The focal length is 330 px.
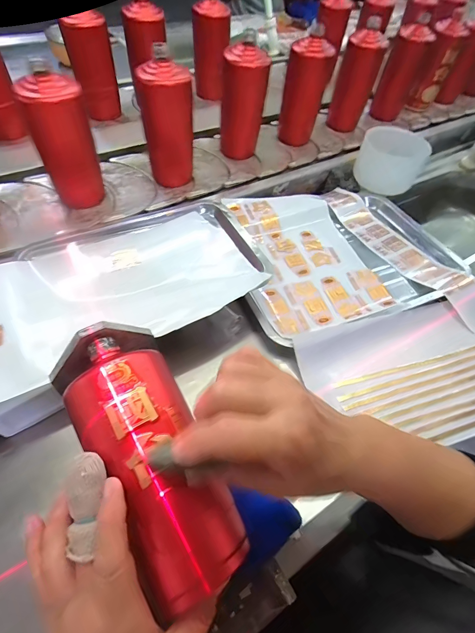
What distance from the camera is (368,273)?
0.510 metres

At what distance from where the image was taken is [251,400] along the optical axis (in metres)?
0.190

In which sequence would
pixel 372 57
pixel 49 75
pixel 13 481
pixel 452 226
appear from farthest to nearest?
pixel 452 226
pixel 372 57
pixel 49 75
pixel 13 481

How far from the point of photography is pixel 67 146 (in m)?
0.468

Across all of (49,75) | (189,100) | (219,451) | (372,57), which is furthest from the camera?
(372,57)

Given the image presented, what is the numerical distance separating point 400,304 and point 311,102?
0.450 meters

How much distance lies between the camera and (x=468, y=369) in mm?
426

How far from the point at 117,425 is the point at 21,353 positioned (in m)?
0.186

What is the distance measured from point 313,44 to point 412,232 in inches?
14.80

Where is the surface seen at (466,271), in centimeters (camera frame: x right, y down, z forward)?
(36.2, -7.2, 52.0)

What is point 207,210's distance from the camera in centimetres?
50.3

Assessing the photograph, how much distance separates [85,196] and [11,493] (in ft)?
1.383

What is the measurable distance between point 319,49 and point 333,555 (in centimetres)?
75.7

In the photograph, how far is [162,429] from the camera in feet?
0.769

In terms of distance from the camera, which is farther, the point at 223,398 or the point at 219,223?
the point at 219,223

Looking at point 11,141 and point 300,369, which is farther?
point 11,141

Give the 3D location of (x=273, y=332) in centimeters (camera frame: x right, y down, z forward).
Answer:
(4.7, 2.1, 42.7)

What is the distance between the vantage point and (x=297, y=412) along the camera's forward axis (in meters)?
0.190

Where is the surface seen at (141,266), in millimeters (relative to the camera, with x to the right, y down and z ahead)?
(-128, -67, 438)

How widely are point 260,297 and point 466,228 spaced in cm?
65.8

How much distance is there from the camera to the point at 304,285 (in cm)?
50.1

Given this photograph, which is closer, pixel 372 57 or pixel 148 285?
pixel 148 285

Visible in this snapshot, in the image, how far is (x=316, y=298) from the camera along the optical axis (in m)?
0.482
